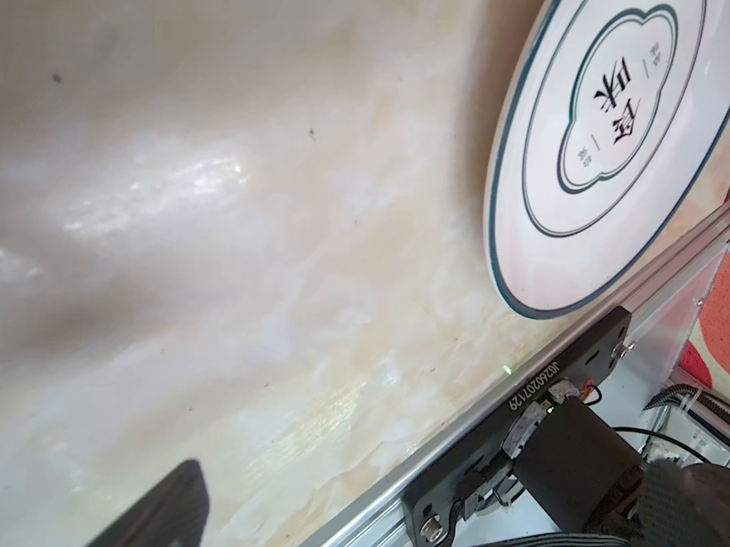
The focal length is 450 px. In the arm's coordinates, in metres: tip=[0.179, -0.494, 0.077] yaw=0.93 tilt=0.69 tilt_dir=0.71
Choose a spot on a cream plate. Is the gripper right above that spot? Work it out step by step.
Cream plate: at (649, 25)
Spot straight below the gripper: (289, 307)
Offset right in the picture: about 0.157 m
Offset up in the picture: about 0.054 m
Picture right, in the arm's axes = (cos(yaw), sin(yaw)) = (cos(0.93), sin(0.93)) = (0.598, 0.802)
Picture up, in the arm's axes = (-sin(yaw), cos(yaw)) = (-0.802, 0.598)
Move = offset right * picture right + offset up * picture up = 0.157 * (0.598, 0.802) + 0.054 * (-0.802, 0.598) = (0.051, 0.158) m
New position = tip + move = (0.179, -0.494) + (0.051, 0.158) = (0.230, -0.336) m
Distance to move = sqrt(0.051^2 + 0.158^2) = 0.166 m
Lined up (within 0.02 m)? 0.166 >= 0.02, so no
